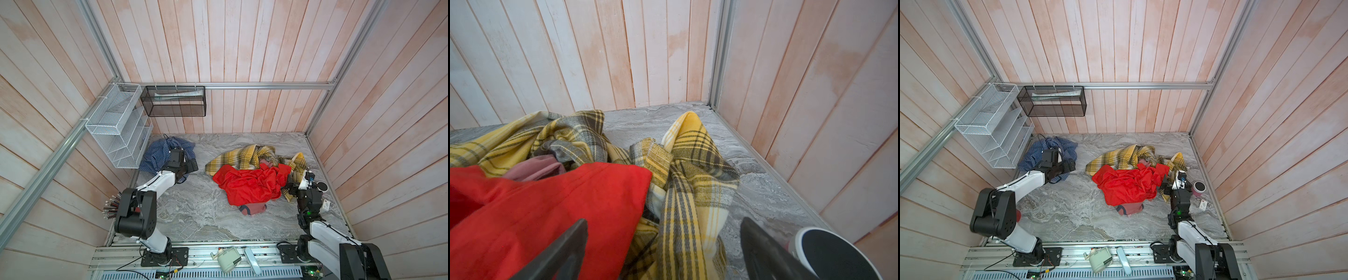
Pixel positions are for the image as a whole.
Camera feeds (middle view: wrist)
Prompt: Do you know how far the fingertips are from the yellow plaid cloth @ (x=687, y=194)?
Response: It measures 6.6 centimetres.

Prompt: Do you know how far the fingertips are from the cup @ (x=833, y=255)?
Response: It measures 17.4 centimetres.

